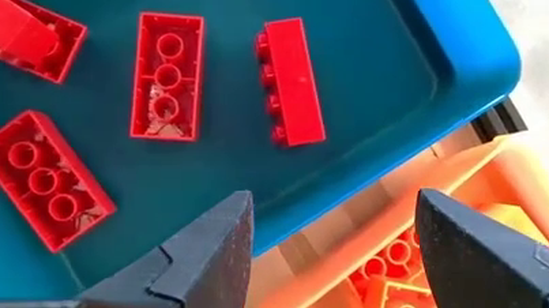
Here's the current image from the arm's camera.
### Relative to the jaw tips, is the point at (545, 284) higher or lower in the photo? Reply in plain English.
In the photo, the point at (545, 284) appears lower than the jaw tips.

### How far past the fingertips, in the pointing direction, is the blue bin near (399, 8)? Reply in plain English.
Counting only the direction the gripper points, the blue bin near (399, 8) is ahead of the jaw tips by 191mm.

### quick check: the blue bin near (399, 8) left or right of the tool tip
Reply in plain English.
To line up with the blue bin near (399, 8), the gripper must shift right.

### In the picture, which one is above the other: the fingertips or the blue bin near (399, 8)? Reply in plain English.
The blue bin near (399, 8) appears above the fingertips in the picture.

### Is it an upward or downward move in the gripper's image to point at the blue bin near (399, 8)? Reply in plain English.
As shown by the wrist cam, the gripper reaches the blue bin near (399, 8) in aim by moving up.

